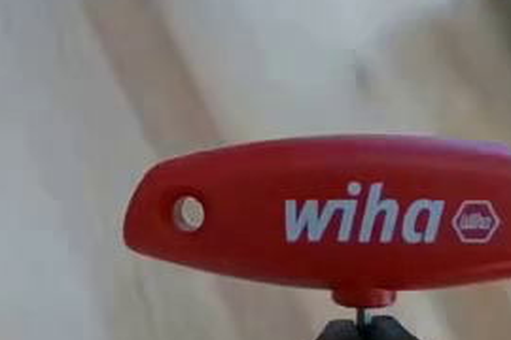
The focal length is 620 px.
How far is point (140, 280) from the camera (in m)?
0.22
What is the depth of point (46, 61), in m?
0.23
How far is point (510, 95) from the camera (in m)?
0.33
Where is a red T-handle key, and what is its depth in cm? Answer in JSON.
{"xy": [364, 218], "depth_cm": 9.1}
